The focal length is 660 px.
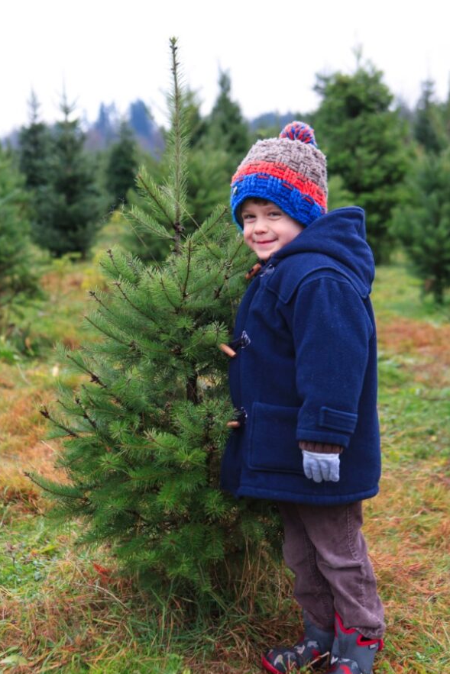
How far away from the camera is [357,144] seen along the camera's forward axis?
548 inches

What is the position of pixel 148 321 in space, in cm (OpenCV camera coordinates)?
(-27, -5, 238)

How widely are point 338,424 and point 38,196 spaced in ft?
42.4

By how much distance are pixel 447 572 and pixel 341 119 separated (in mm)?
12281

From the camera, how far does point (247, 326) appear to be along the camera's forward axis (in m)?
2.35

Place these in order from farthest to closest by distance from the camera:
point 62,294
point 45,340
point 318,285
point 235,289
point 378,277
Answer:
point 378,277
point 62,294
point 45,340
point 235,289
point 318,285

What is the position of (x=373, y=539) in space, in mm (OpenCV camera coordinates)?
(807, 1097, 3557)

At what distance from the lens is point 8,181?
33.2 feet

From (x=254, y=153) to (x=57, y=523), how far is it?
1582mm

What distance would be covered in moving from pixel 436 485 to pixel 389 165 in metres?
10.7

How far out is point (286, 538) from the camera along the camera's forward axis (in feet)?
8.27

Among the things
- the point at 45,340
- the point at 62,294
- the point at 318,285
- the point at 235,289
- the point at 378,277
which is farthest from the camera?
the point at 378,277

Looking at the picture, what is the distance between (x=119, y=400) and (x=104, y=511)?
0.40 metres

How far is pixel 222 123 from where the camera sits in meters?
18.9

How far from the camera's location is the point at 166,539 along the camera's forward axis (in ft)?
7.71

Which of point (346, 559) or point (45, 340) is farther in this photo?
point (45, 340)

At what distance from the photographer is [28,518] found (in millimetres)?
3586

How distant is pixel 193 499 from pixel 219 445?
0.23 meters

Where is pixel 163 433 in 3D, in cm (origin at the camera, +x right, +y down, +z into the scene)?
(-21, 34, 230)

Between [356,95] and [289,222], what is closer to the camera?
[289,222]

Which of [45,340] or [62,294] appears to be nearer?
[45,340]

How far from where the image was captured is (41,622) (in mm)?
2647

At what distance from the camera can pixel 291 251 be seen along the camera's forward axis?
2.30m
